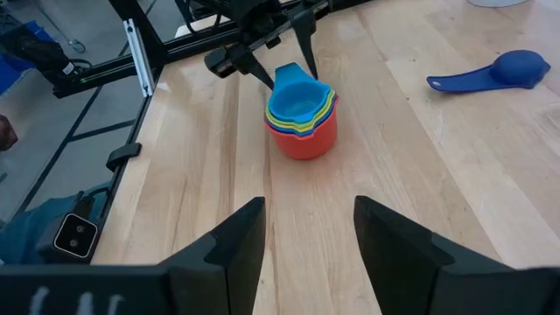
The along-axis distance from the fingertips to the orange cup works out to 20.0 cm.
